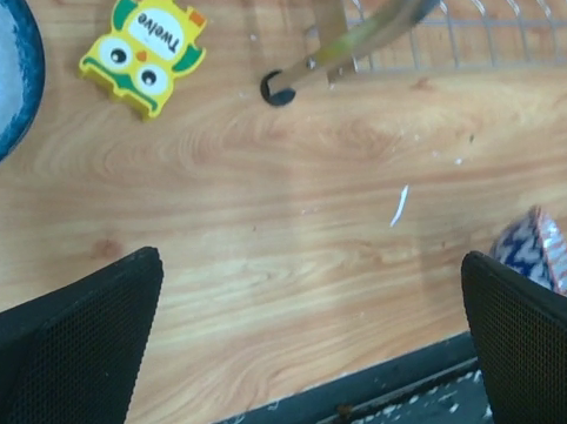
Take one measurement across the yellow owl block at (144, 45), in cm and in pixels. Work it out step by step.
Actual size ≈ 4.7 cm
Opposite edges: (111, 22), (186, 74)
Apparent size = √((186 - 111)² + (74 - 22)²) = 91 px
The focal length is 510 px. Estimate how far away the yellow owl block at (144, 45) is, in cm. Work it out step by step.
Depth = focal length × actual size / apparent size = 510 × 4.7 / 91 = 26.3 cm
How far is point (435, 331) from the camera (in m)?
0.393
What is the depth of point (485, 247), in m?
0.425
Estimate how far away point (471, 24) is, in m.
0.430
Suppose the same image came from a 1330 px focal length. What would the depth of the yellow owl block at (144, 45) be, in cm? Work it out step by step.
Depth = focal length × actual size / apparent size = 1330 × 4.7 / 91 = 68.7 cm
